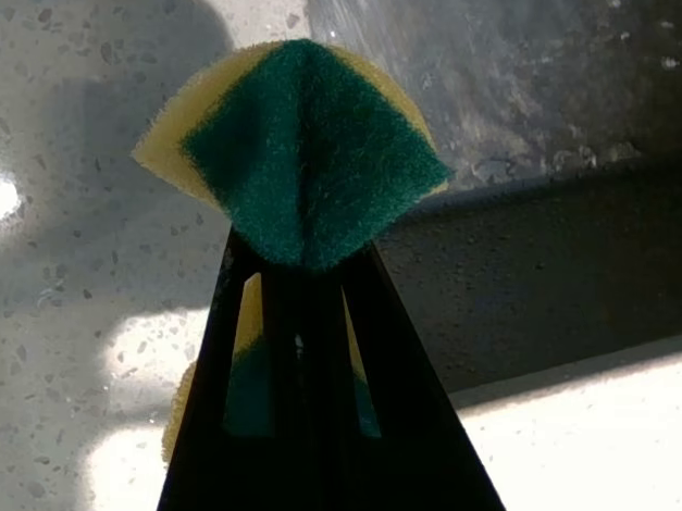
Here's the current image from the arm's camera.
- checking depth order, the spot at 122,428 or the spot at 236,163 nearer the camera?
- the spot at 236,163
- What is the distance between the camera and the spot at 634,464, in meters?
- 0.301 m
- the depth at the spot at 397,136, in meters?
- 0.075 m
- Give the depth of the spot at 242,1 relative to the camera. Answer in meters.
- 0.202 m
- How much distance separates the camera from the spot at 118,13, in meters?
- 0.191 m
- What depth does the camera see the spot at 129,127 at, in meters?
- 0.199 m
